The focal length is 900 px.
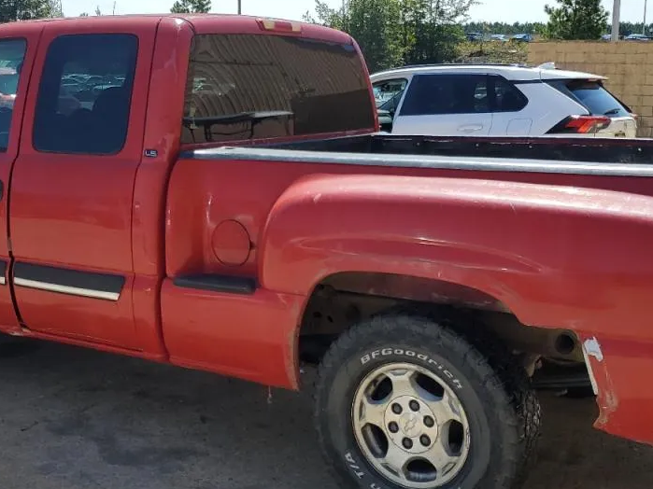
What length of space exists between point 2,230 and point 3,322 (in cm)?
49

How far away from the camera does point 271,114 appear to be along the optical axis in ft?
14.8

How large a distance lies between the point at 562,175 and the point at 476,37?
5813cm

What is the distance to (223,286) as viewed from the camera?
3.60 meters

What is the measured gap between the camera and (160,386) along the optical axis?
194 inches

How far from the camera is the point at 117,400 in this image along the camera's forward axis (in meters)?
4.71

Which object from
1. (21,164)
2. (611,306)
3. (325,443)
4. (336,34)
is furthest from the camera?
(336,34)

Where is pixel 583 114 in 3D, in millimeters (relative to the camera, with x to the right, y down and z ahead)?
(2630, -1332, 9287)

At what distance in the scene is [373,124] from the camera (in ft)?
17.2

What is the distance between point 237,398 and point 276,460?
2.70 feet

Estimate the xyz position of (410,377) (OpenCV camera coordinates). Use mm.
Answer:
(305, 484, 3258)

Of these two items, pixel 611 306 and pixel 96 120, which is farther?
pixel 96 120

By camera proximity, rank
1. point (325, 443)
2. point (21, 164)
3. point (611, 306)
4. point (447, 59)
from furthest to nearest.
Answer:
point (447, 59) → point (21, 164) → point (325, 443) → point (611, 306)

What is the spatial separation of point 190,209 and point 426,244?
3.77 ft

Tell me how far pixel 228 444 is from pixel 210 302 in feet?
2.96

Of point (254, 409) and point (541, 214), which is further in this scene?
point (254, 409)

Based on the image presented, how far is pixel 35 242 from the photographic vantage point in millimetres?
4133

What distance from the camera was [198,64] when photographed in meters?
4.02

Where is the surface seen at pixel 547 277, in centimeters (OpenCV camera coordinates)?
(70, 11, 285)

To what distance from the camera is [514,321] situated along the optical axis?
3329mm

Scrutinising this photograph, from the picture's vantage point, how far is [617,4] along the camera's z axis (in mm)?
28296

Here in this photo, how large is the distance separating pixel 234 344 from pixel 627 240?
162cm

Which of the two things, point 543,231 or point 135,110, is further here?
point 135,110
